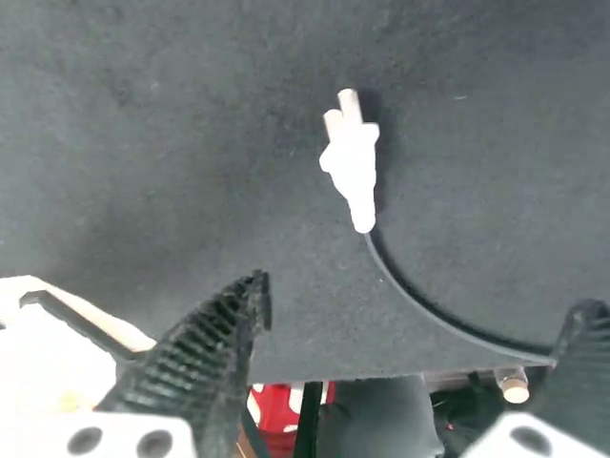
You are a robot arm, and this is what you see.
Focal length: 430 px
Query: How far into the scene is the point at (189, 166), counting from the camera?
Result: around 17.3 centimetres
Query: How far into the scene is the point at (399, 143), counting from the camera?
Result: around 15.3 centimetres
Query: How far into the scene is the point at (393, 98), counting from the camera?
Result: around 14.5 centimetres
